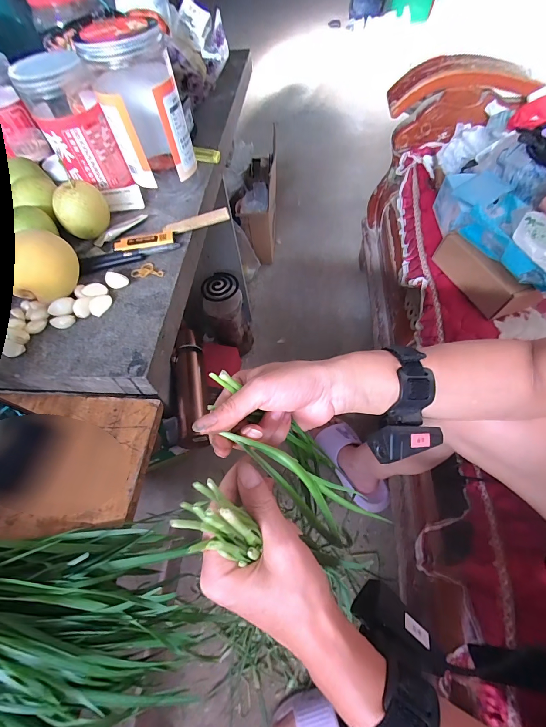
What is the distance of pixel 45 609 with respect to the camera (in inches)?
9.01

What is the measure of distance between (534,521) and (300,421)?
411mm

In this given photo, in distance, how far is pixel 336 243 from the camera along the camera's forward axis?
1.617 meters

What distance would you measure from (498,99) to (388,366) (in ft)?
3.096

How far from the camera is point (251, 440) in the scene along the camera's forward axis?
0.243m

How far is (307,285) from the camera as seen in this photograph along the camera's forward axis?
1173mm

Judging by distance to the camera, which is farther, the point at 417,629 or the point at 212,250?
the point at 212,250

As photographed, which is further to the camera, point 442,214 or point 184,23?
point 442,214

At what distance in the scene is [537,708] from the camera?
322 millimetres

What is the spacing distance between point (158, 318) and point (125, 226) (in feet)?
0.612

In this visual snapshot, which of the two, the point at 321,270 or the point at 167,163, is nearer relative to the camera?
the point at 167,163

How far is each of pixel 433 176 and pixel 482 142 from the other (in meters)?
0.115

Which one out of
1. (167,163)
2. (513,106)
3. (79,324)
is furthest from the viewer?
(513,106)

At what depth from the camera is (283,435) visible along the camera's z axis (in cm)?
28.4

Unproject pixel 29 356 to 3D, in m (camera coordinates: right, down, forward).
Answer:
(-0.267, -0.006, 0.356)

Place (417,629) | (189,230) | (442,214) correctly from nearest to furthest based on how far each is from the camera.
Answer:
1. (417,629)
2. (189,230)
3. (442,214)

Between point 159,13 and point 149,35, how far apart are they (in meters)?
0.271

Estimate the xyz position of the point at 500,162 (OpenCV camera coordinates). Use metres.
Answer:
(0.482, -0.424, 0.706)

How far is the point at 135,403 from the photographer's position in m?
0.344

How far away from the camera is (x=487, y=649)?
0.375m

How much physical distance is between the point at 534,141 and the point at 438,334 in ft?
1.412

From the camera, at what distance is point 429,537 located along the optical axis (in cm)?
54.4

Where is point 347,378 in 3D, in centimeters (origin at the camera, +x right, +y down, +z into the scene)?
(6.4, 1.4, 27.8)
